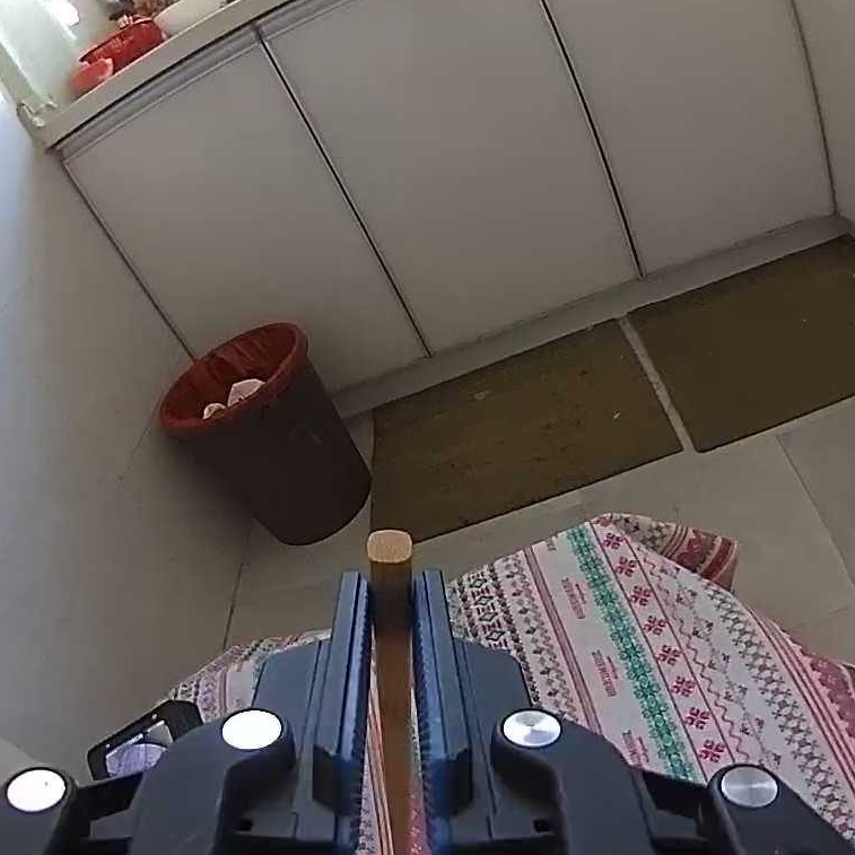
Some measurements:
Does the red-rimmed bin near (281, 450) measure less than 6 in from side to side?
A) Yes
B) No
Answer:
B
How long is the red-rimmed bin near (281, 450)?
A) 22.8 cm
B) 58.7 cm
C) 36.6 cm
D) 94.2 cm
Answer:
C
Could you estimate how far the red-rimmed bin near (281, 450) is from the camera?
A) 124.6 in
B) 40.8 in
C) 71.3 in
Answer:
B
